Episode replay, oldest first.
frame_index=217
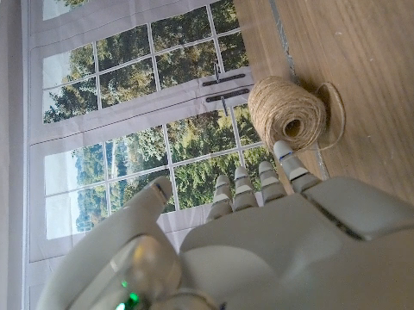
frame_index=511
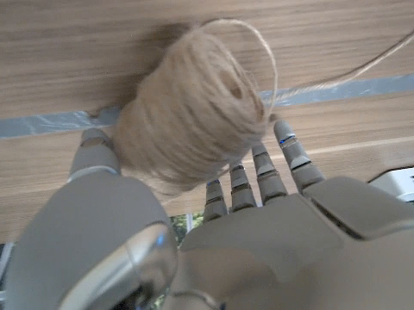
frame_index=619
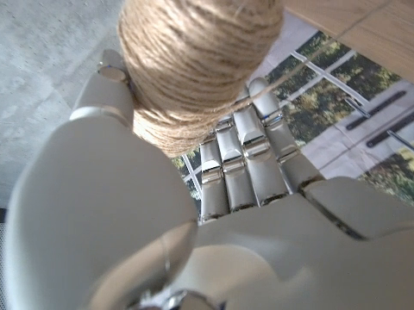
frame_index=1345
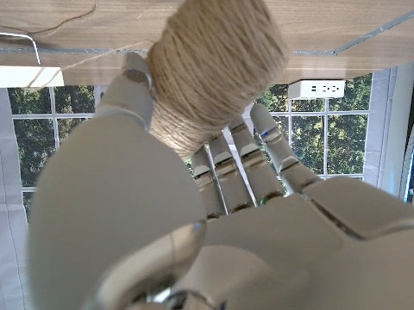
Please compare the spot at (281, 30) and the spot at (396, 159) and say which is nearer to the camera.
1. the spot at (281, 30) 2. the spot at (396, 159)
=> 1
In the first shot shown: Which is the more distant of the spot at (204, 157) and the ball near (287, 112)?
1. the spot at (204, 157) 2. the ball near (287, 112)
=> 1
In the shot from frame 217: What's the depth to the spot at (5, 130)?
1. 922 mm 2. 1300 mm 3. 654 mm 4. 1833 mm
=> 3
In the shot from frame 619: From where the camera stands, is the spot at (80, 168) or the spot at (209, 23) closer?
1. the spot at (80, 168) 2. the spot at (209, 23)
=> 1
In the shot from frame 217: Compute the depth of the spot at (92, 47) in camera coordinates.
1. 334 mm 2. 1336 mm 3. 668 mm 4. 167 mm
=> 3
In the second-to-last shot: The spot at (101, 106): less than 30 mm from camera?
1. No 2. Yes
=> 1
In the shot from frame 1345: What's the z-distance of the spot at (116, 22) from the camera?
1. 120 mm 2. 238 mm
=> 2
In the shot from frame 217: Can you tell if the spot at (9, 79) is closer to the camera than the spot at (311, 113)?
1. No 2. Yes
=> 1
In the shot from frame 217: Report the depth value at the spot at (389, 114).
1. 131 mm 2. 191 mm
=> 1
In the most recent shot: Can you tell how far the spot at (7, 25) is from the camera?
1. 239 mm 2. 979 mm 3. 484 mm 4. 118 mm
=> 1
